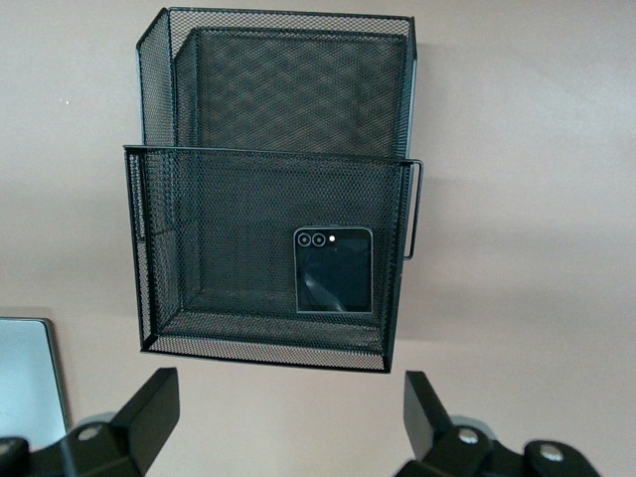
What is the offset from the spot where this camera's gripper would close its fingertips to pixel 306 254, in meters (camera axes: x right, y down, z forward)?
(-0.002, -0.046, 0.188)

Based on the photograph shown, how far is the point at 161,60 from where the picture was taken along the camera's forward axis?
37.1 cm

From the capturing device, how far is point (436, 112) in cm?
44.7

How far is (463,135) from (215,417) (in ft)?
1.711

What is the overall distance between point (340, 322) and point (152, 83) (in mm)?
305

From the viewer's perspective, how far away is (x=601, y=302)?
1.597ft

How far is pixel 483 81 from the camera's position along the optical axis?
43.5 cm

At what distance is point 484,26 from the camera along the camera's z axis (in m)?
0.421

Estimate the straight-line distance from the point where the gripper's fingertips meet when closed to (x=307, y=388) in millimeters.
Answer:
413

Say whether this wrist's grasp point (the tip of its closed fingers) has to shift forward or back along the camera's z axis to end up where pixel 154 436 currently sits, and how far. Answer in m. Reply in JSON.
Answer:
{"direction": "back", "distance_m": 0.037}

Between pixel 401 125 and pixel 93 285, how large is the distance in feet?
1.510

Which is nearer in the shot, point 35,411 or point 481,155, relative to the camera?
point 481,155

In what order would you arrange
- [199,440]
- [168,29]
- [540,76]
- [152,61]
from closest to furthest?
[152,61], [168,29], [540,76], [199,440]

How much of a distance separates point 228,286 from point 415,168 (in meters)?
0.285

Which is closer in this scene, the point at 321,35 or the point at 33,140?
the point at 321,35

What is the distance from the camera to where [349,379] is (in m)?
0.539

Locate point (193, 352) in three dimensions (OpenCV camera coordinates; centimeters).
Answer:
(-12.5, 11.0, 37.6)

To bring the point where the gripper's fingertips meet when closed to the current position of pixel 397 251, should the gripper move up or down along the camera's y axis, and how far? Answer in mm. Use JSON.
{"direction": "up", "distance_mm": 49}

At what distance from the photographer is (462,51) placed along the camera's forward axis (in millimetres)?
429

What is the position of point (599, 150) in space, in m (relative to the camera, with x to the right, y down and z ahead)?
(0.326, -0.104, 0.444)

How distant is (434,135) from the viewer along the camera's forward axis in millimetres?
453

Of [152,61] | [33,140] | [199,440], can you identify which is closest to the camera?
[152,61]

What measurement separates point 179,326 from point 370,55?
1.210ft

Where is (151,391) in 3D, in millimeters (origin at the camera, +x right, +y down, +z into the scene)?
(-57, 51, 129)

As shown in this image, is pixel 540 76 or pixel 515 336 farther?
pixel 515 336

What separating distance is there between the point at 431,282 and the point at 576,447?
32.8 centimetres

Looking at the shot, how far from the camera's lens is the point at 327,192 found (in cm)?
47.2
